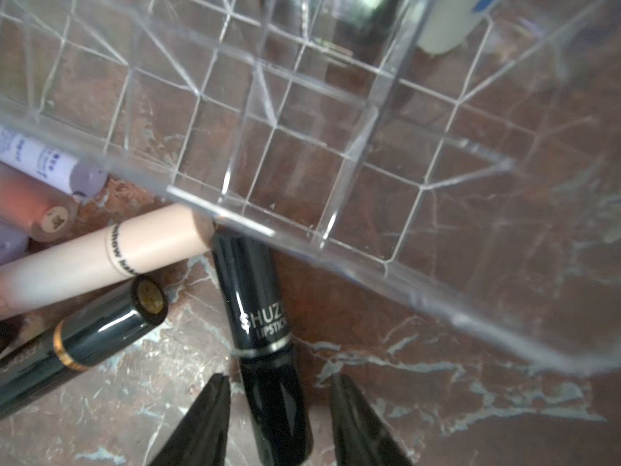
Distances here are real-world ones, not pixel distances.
[request] distance the point at 499,365 and the point at 29,65
No need to be exact.
[reply] 209 mm
[request] i need the depth for the point at 499,365
No need to be exact.
[reply] 106 mm
[request] Find the distance between the point at 53,274 and the camera. No need to be exact.
[reply] 81 mm
[request] How far off is the point at 506,66 from the point at 304,43? No need to be exact.
[reply] 71 mm
